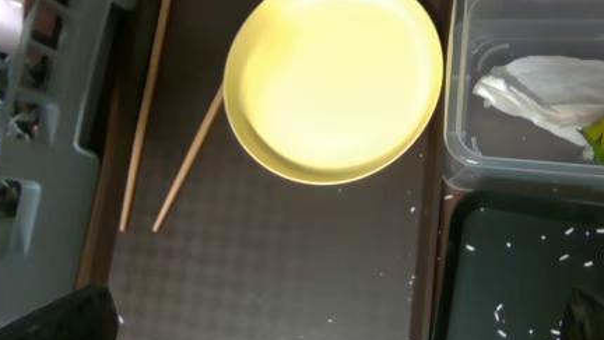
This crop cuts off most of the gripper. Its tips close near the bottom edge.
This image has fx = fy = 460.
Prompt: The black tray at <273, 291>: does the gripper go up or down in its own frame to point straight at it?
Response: Down.

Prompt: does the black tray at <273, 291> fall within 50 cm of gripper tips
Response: Yes.

